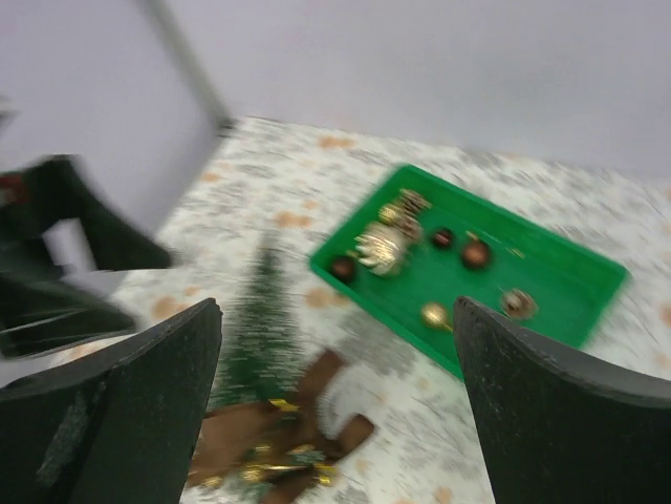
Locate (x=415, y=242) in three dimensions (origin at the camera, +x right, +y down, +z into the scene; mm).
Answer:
(119, -23, 643)

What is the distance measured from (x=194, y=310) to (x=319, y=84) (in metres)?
0.73

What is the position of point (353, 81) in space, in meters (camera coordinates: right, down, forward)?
(0.025, -0.314, 0.735)

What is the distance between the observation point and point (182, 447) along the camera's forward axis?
0.11m

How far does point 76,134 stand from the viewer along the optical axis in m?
0.71

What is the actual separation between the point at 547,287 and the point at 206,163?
0.74m

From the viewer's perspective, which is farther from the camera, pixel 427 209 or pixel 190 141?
pixel 190 141

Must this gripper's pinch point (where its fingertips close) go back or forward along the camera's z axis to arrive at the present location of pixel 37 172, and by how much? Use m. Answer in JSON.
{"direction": "forward", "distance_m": 0.154}

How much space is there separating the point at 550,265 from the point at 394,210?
0.25 metres

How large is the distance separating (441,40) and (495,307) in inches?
15.59

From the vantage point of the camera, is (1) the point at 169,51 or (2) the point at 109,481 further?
(1) the point at 169,51

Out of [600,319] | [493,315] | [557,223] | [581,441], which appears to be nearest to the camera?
[581,441]

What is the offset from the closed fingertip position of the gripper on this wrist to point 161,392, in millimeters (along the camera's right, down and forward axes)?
(-42, 14, -50)

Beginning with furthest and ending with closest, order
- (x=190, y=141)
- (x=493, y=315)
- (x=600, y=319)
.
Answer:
1. (x=190, y=141)
2. (x=600, y=319)
3. (x=493, y=315)

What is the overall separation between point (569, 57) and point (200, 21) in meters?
0.63

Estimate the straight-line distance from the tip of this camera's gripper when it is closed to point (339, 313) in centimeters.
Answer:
49.5

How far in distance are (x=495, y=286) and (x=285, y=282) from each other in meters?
0.33

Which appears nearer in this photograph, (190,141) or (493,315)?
(493,315)

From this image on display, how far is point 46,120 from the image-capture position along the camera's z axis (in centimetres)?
66.3

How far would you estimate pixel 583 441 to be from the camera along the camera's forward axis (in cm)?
7.0

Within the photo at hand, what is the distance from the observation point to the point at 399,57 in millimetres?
652

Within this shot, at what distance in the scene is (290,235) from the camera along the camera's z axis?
74.1cm

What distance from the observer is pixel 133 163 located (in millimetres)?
820

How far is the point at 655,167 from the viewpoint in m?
0.62

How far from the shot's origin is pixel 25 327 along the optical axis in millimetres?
259

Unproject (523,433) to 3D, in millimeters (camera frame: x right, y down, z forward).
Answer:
(42, 40, 93)

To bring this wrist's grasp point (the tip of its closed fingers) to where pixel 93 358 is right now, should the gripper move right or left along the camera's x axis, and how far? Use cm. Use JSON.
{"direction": "left", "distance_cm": 5.4}
